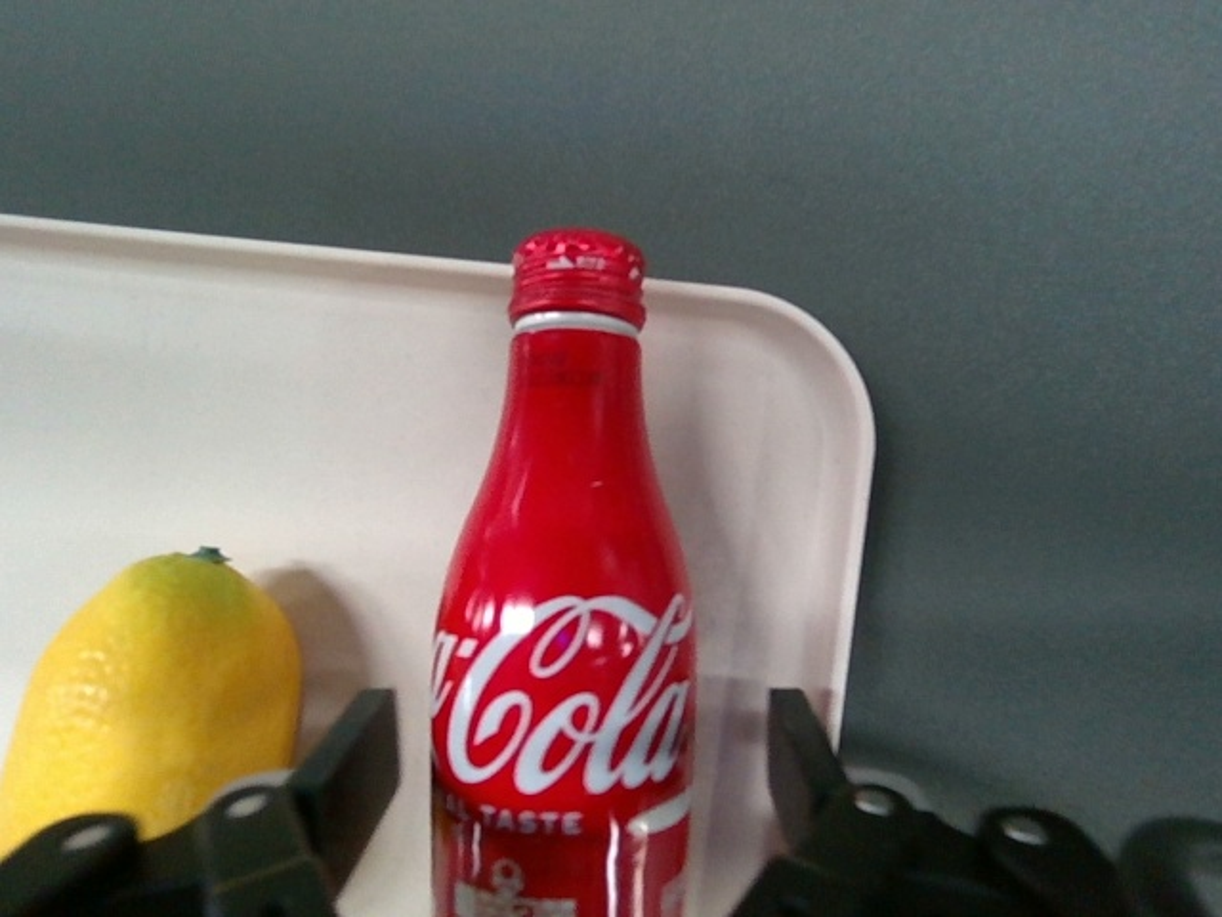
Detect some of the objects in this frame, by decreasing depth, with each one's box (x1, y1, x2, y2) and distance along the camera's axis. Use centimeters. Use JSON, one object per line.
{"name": "white tray", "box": [0, 216, 874, 917], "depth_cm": 19.4}
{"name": "yellow lemon", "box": [0, 548, 302, 856], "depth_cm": 13.7}
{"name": "red Coca-Cola bottle", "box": [432, 229, 695, 917], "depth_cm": 12.4}

